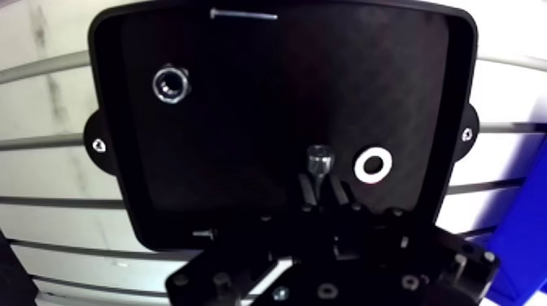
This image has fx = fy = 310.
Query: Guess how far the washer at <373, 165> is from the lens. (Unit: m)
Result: Maybe 0.177 meters.
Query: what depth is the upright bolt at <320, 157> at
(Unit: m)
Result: Approximately 0.164 meters.
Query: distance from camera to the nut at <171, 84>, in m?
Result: Roughly 0.148 meters from the viewpoint.
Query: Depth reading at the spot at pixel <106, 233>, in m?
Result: The spot at pixel <106, 233> sits about 0.209 meters away.
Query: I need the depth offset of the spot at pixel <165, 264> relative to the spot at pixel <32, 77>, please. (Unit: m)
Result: Just about 0.073 meters.
